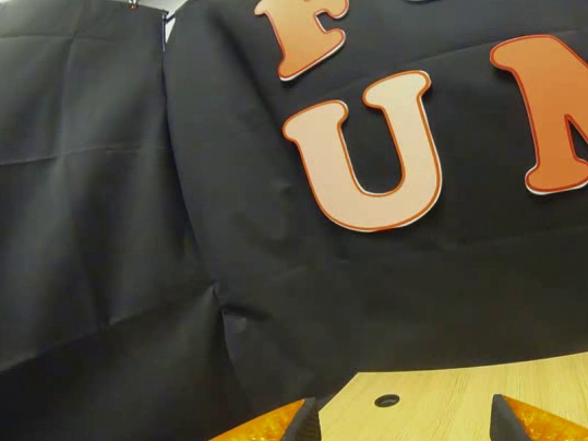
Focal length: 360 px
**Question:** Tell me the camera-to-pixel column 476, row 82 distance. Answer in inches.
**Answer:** It's roughly 15.8 inches from the lens.

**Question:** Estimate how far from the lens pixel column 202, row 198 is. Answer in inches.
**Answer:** 25.1 inches from the camera.

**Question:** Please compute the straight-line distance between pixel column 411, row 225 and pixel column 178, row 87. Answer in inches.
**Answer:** The distance is about 20.7 inches.

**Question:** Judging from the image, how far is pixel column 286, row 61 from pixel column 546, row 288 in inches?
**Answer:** Best guess: 23.6 inches.

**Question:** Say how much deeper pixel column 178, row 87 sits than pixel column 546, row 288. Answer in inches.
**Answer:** 8.2 inches more distance.

